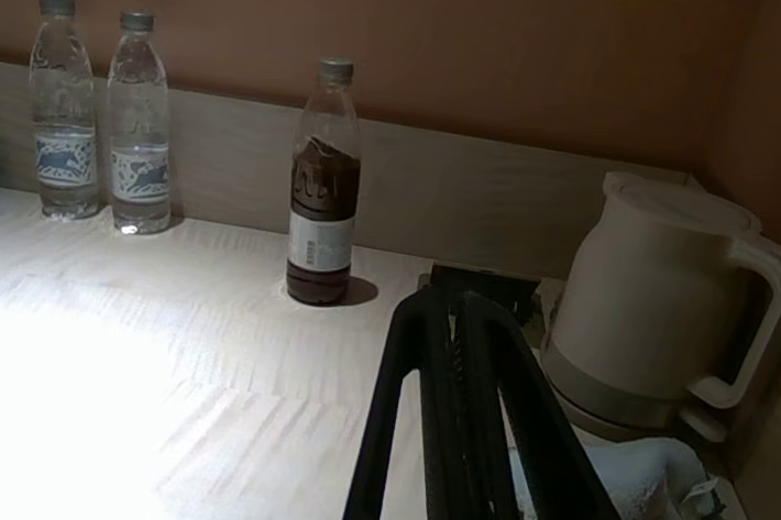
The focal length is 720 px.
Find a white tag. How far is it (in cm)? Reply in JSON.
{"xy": [322, 240], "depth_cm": 67.5}
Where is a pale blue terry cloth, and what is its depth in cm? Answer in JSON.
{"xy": [659, 487], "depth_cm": 43.9}
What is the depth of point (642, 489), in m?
0.432
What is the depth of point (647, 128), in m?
0.759
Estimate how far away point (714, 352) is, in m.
0.541
